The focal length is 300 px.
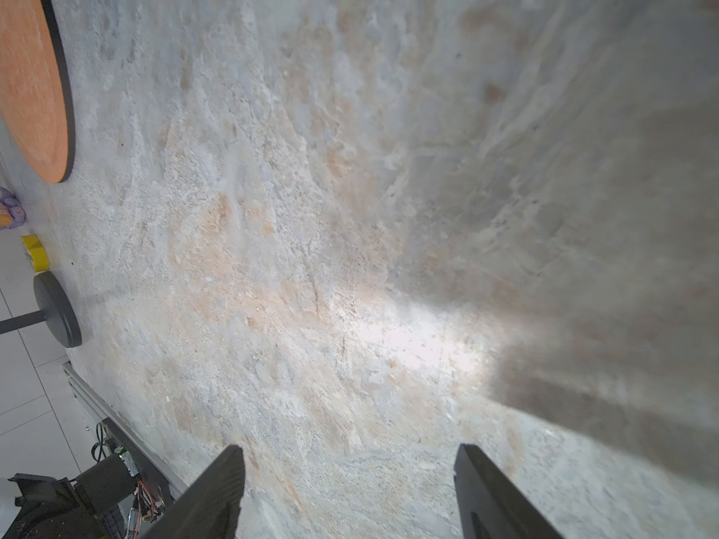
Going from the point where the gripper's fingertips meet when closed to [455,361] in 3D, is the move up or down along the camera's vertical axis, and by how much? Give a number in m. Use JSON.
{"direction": "up", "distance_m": 0.021}

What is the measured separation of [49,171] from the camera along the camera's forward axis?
0.303 metres

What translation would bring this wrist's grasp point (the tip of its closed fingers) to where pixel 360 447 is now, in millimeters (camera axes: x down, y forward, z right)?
(34, 63, 2)

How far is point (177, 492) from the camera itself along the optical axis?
1.258ft

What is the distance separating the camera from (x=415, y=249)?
0.111 metres

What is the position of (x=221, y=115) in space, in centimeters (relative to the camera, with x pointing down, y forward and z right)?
(-7.1, 15.0, -6.9)

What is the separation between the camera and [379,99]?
104 mm

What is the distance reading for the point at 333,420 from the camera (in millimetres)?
164

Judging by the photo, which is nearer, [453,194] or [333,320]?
[453,194]

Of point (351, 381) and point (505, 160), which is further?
point (351, 381)

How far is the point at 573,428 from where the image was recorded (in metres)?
0.096

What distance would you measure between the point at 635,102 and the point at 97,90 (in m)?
0.298

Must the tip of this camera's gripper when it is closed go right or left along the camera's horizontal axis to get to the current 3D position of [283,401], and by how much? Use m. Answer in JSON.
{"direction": "left", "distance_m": 0.046}

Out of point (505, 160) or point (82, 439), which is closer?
point (505, 160)

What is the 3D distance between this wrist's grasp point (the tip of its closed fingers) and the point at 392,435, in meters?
0.055

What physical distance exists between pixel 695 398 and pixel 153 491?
0.571 metres

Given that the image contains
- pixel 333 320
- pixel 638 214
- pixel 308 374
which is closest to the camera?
pixel 638 214

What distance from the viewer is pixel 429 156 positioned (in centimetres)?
10.0

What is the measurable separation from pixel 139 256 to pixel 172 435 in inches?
8.22

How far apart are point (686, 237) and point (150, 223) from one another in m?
0.278

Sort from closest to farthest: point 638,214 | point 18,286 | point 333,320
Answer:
point 638,214, point 333,320, point 18,286

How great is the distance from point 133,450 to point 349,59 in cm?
56.4

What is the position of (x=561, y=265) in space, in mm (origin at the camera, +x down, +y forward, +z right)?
(-1, 87, 57)

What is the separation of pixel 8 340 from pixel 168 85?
724 millimetres

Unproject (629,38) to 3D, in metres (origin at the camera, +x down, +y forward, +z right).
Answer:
(-0.047, 0.070, 0.059)

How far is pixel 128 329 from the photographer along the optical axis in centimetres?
31.8

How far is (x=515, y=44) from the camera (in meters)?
0.081
